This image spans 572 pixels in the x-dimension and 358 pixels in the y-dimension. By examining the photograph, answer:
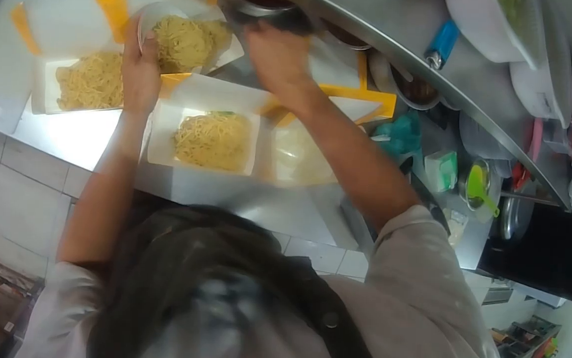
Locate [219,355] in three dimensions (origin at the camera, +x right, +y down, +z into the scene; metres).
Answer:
(-0.043, 0.135, 0.199)

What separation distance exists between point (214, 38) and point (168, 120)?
183 millimetres

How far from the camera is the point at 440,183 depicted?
0.81 m

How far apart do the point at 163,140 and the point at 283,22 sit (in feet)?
1.21

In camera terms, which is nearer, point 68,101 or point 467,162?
point 68,101

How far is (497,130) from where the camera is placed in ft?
1.35

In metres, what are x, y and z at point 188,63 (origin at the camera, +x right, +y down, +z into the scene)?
(-0.169, -0.202, 0.488)

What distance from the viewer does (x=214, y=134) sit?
56.9 centimetres

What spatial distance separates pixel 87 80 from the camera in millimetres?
459

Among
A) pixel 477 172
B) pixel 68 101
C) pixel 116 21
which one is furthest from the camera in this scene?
pixel 477 172

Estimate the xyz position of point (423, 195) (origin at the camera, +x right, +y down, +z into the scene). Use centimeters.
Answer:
(32.8, 4.6, 67.4)

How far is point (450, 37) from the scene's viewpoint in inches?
12.42

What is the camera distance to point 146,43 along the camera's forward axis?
384 mm

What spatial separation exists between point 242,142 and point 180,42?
0.22 meters

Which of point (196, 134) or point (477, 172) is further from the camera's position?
point (477, 172)

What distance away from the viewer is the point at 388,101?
23.91 inches

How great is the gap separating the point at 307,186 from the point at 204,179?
23.3 centimetres

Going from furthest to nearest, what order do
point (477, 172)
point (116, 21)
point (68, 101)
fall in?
point (477, 172), point (68, 101), point (116, 21)

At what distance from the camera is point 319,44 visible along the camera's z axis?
0.65 meters

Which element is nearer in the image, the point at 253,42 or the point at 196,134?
the point at 253,42

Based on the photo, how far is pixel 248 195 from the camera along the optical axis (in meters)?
0.65

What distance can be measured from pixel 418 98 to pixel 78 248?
741 millimetres

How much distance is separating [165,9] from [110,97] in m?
0.20
